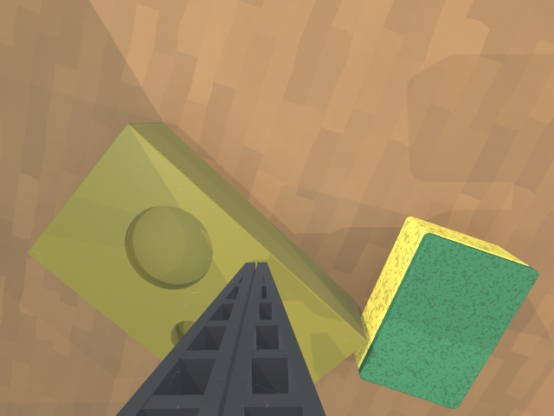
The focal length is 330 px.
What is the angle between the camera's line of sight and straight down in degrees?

About 16 deg.

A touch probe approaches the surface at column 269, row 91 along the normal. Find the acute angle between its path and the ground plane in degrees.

About 90 deg.

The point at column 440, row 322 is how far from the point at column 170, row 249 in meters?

About 0.148m.

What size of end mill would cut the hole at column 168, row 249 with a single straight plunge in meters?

About 0.046m.

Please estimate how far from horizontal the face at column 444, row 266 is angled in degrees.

About 0 deg.

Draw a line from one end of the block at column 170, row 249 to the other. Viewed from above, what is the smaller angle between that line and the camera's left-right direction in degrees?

About 43 deg.

